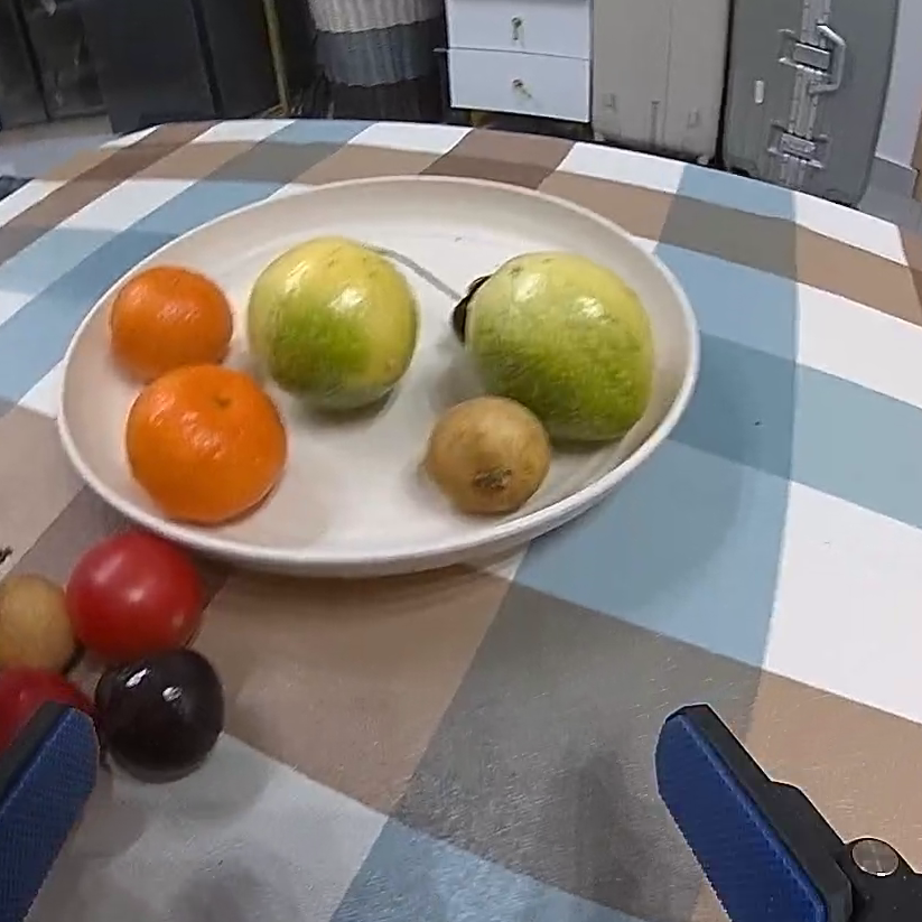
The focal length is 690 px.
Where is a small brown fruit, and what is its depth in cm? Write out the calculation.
Location: (489, 455)
Endpoints: (446, 497), (530, 413)
Apparent size = sqrt((530 - 446)^2 + (497 - 413)^2) = 119 px
True size: about 2.9 cm
Distance from the camera = focal length * true size / apparent size = 690 * 2.9 / 119 = 16.8 cm
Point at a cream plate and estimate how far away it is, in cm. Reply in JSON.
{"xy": [362, 475], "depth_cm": 18.9}
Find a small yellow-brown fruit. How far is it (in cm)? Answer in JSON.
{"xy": [29, 621], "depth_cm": 14.5}
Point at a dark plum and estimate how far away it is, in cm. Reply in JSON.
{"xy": [160, 713], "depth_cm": 12.9}
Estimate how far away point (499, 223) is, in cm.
25.4
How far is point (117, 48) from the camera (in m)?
1.697
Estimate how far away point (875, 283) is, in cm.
24.3
